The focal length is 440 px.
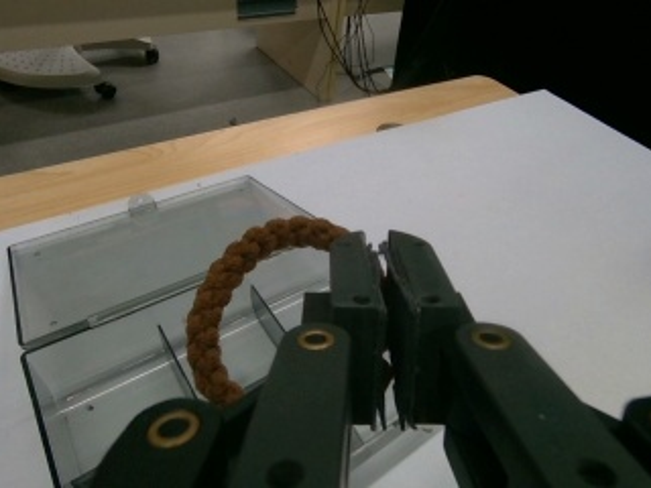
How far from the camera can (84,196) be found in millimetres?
379

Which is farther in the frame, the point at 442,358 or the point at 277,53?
the point at 277,53

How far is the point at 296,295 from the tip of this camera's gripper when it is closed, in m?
0.193

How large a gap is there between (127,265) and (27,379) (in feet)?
0.351

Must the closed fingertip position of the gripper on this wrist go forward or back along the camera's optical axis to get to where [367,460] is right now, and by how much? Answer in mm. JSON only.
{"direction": "forward", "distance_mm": 120}

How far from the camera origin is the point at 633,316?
1.075 ft

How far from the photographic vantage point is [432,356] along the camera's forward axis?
0.079 meters

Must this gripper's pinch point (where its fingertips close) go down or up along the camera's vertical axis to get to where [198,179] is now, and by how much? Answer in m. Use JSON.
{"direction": "up", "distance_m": 0.062}

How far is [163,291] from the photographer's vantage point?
0.798 feet

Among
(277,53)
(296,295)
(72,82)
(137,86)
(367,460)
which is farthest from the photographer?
(277,53)

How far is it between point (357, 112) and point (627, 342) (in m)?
0.366

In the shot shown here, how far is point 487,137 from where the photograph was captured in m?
0.489

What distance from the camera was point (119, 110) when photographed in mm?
1555

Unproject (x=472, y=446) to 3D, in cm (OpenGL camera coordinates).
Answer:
(2.3, -3.2, -6.9)

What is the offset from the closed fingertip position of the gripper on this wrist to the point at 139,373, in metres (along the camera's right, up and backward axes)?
(-0.116, -0.065, -0.136)

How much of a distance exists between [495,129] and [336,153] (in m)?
0.204

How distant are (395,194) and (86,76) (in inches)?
59.64

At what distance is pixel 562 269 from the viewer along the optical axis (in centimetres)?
35.4

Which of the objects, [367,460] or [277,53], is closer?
[367,460]

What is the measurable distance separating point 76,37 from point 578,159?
4.128 ft

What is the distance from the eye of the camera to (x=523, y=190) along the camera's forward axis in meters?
0.427

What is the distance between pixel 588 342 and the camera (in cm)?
30.5

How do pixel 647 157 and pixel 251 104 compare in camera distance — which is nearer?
pixel 647 157

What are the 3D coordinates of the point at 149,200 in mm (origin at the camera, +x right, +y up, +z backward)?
(-136, 34, -343)

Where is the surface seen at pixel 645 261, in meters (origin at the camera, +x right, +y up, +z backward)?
(0.277, -0.015, -0.374)

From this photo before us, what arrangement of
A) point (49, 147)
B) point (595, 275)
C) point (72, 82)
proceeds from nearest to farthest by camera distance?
point (595, 275) → point (49, 147) → point (72, 82)

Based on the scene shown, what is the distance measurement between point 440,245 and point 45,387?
0.279 metres
